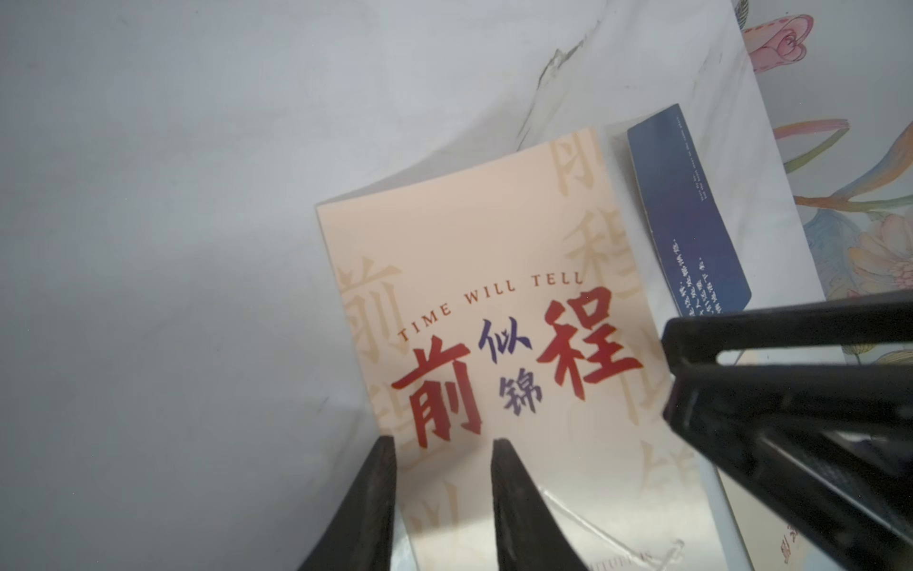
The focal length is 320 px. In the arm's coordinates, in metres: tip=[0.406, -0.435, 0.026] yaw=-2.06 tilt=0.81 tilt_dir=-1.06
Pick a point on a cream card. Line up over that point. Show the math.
Cream card: at (513, 347)
Spot straight below the gripper: (444, 454)
Gap right in the image ≈ 0.018 m
Gap up in the image ≈ 0.030 m
Image right, in the arm's axes = (cos(yaw), sin(yaw)) = (cos(-2.06), sin(-2.06)) = (-0.470, -0.883)
Image up, in the arm's axes = (-sin(yaw), cos(yaw)) = (0.883, -0.470)
Move = gap right × image right + gap up × image up = 0.018 × (-0.470, -0.883) + 0.030 × (0.883, -0.470) = (0.018, -0.030) m
Target = tip + move = (0.406, -0.435) + (0.018, -0.030) = (0.424, -0.465) m
Distance to move = √(0.018² + (-0.030)²) = 0.035 m
Lined up already (within 0.02 m)? 0.035 ≥ 0.02, so no
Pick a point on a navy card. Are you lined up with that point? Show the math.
Navy card: at (687, 213)
Spot straight below the gripper: (444, 454)
Gap right in the image ≈ 0.181 m
Gap up in the image ≈ 0.110 m
Image right, in the arm's axes = (cos(yaw), sin(yaw)) = (cos(-2.06), sin(-2.06)) = (-0.470, -0.883)
Image up, in the arm's axes = (-sin(yaw), cos(yaw)) = (0.883, -0.470)
Move = gap right × image right + gap up × image up = 0.181 × (-0.470, -0.883) + 0.110 × (0.883, -0.470) = (0.012, -0.212) m
Target = tip + move = (0.406, -0.435) + (0.012, -0.212) = (0.418, -0.647) m
Distance to move = √(0.012² + (-0.212)²) = 0.212 m
Lined up (within 0.02 m)? 0.212 ≥ 0.02, so no
